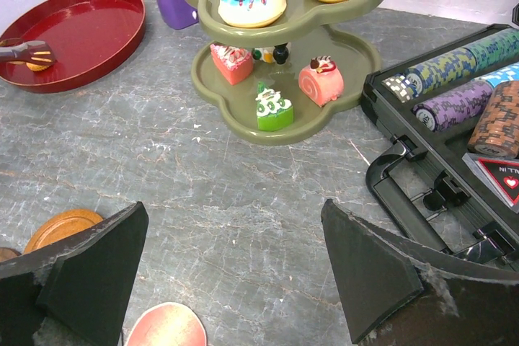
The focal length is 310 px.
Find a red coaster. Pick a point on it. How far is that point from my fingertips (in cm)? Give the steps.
Where the fingertips would meet: pixel (233, 209), depth ≈ 15.0 cm
Red coaster: pixel (167, 326), depth ≈ 31.3 cm
Forward = object depth - fingertip depth = 31.3 - 15.0 = 16.3 cm
Right of the fingertips ≈ -6.9 cm
Down from the fingertips ≈ 13.7 cm
Total distance = √(forward² + right² + down²) = √(16.3² + (-6.9)² + 13.7²) = 22.4 cm
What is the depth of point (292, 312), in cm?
30.4
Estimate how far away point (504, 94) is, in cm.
29.7
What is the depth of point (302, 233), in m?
0.343
